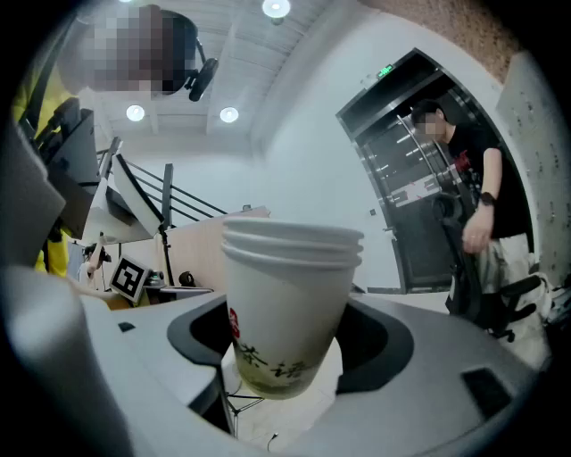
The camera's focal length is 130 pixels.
Would the spot at pixel (291, 157) be more than 2 metres from the camera in this shot? Answer yes or no. -> Yes.
How far off is the spot at pixel (323, 136) from whoever took this picture? -> 2.25 metres.
So how far away from us is the spot at pixel (236, 111) in this picture? -> 3.31 metres.
What is the direct line distance between the spot at pixel (299, 203) and the spot at pixel (323, 136)? -> 1.51 metres.
Please report the distance between the lens and the spot at pixel (201, 154). -> 3.60 metres.
Checking: how far is the spot at pixel (194, 118) from my camera right now? -> 3.35 metres.
